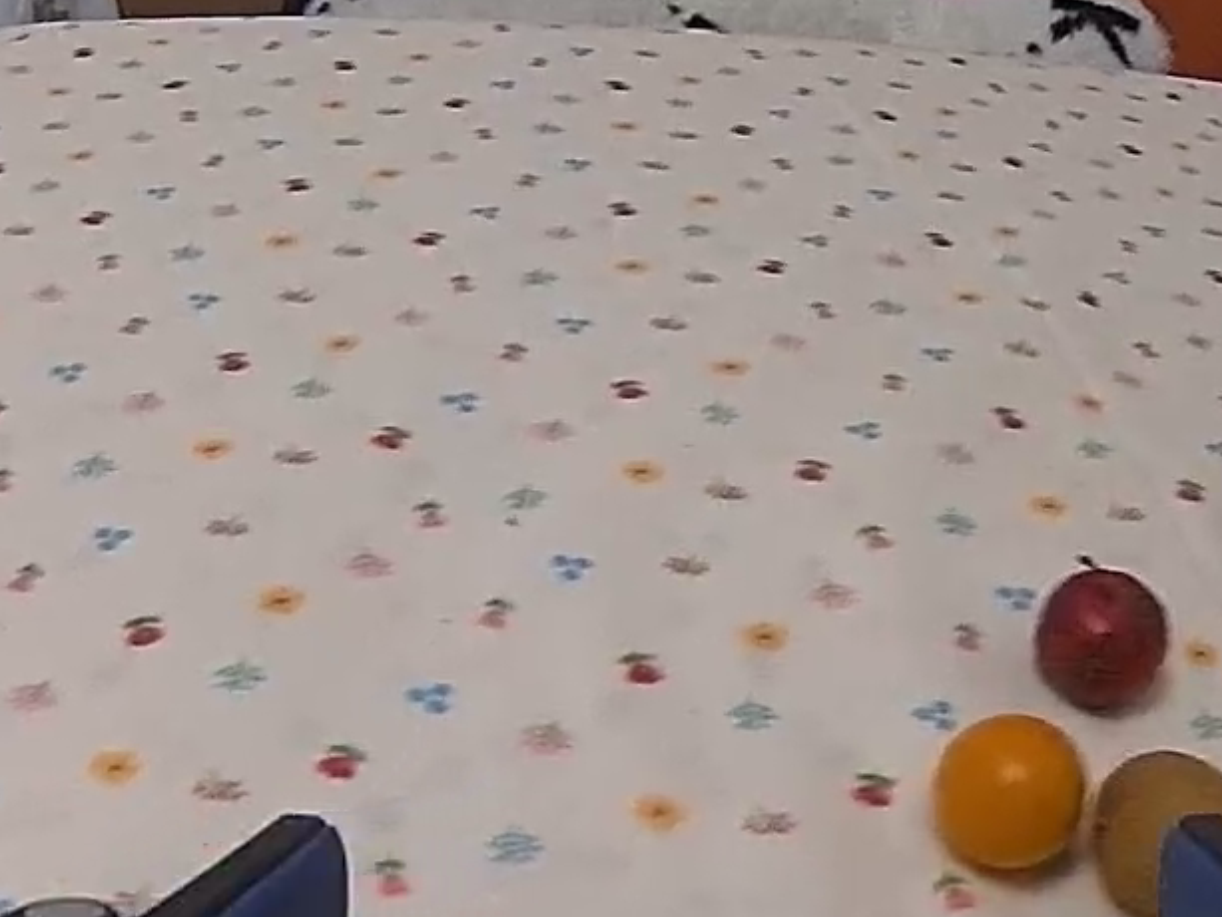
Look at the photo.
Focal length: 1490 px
Query: Is the 1 cm finger gap wide enough to fit the dark red fruit at pixel (1099,642)?
Result: no
Query: At a 4 cm opening, is the small orange at pixel (1011,776) narrow enough for the gripper fingers?
Result: yes
Query: If the camera stays put, does the small orange at pixel (1011,776) need to go right or left to end up horizontally centred?
Result: left
Query: Left or right: in which direction does the dark red fruit at pixel (1099,642) need to move to be horizontally centred, with the camera kept still?
Result: left
